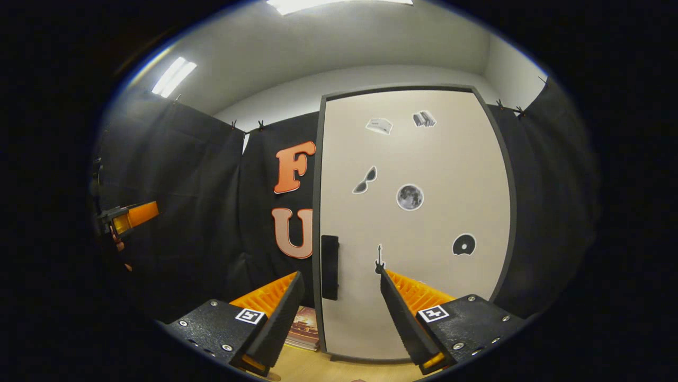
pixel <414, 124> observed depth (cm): 28.3
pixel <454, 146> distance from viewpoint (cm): 24.9
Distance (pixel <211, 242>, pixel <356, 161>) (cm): 94.1
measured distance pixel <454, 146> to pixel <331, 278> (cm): 34.4
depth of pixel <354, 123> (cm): 32.3
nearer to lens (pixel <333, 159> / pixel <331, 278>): pixel <331, 278>
